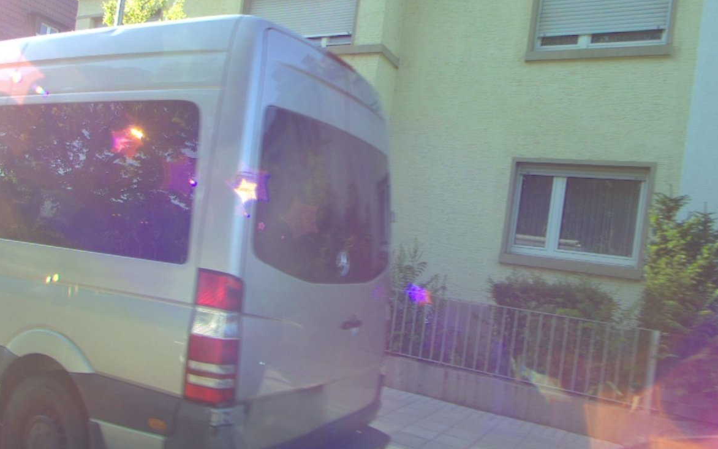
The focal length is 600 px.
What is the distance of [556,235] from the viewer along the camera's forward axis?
9509 mm

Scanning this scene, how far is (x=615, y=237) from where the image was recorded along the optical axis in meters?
9.44

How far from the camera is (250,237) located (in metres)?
2.68

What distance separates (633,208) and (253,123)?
26.2 feet

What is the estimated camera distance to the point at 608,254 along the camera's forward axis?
9.37 metres

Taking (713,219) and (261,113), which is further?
(713,219)

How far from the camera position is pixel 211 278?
8.60 ft

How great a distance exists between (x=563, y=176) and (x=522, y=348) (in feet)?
10.5

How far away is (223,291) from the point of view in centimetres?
251

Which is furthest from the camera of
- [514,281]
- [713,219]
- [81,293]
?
[713,219]

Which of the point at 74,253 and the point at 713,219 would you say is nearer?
the point at 74,253

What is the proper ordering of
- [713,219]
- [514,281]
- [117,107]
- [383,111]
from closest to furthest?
[117,107] → [383,111] → [514,281] → [713,219]

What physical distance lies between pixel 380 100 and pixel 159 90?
4.85 feet

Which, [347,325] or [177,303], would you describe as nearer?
[177,303]

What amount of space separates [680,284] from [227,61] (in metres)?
5.28

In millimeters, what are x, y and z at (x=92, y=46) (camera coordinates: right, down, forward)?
(-1505, -970, 3342)

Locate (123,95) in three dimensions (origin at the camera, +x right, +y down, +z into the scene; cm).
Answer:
(-121, -64, 303)

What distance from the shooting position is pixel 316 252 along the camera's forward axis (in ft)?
10.4

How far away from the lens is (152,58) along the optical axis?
3.03 meters

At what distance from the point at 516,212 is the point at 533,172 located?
2.10ft

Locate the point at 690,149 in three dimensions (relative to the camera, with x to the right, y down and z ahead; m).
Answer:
(4.46, -0.96, 8.71)

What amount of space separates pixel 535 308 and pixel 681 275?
1.42 meters

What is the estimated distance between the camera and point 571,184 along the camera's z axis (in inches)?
383
